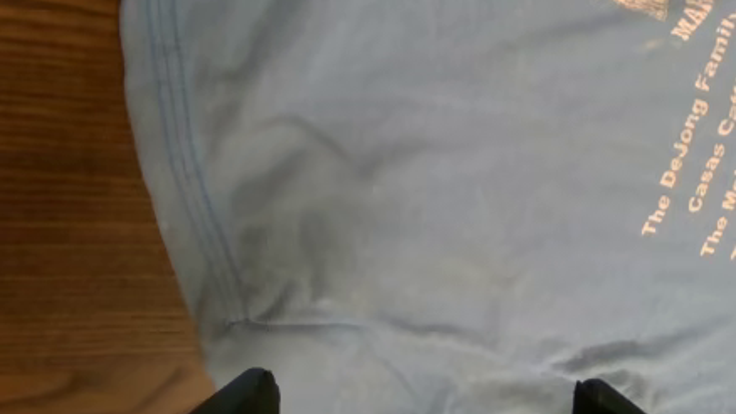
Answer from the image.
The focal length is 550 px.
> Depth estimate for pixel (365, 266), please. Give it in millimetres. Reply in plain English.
The range from the camera to pixel (365, 266) is 238 mm.
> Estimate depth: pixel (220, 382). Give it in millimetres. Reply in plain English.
Pixel (220, 382) is at a depth of 245 mm.
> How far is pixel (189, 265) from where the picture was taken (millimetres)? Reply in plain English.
The estimated depth of pixel (189, 265) from the camera is 226 mm.
